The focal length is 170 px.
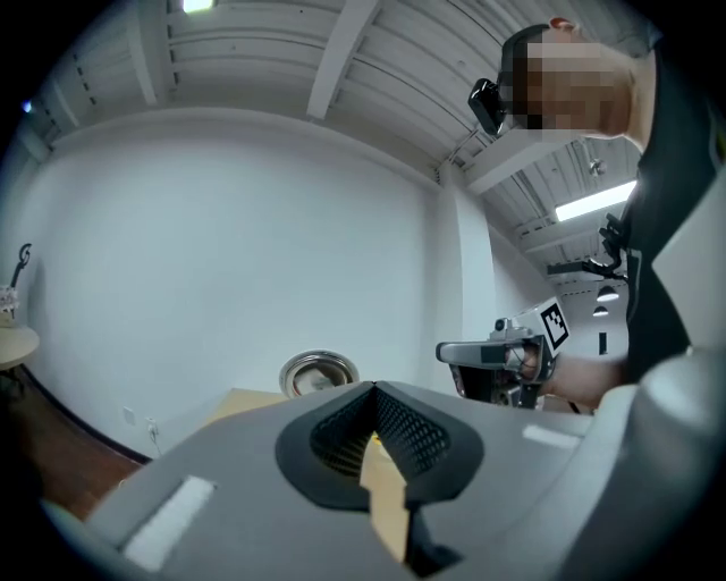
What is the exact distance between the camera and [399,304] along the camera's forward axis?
114.2 cm

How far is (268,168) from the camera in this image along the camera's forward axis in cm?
86.8

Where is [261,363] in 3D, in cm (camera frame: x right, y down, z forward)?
(-53.3, 37.7, 77.1)

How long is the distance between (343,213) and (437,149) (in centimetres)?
125.5

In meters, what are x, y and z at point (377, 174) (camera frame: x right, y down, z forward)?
(0.102, -0.928, 1.201)

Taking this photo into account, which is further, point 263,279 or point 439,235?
point 439,235

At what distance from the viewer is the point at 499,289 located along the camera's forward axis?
1719 mm

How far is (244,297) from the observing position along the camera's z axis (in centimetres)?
77.5

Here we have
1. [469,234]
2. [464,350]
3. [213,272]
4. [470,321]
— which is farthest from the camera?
[469,234]

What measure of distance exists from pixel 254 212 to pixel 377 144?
107.2 centimetres

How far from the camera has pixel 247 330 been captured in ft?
2.509

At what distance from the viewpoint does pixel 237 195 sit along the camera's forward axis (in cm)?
78.7

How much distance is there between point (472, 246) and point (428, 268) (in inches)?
16.61

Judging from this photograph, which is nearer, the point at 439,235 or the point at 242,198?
the point at 242,198

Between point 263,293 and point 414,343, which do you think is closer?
point 263,293

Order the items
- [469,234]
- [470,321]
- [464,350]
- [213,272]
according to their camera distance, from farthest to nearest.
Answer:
1. [469,234]
2. [470,321]
3. [213,272]
4. [464,350]

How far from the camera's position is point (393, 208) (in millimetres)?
1219

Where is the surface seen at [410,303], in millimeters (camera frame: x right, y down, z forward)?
(322, 88, 1179)

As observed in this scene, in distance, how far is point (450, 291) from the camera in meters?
1.183

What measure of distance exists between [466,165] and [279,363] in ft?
7.653

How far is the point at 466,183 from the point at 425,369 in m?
1.769

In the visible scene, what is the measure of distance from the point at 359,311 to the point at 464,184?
1.592 meters

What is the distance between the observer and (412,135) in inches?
48.22
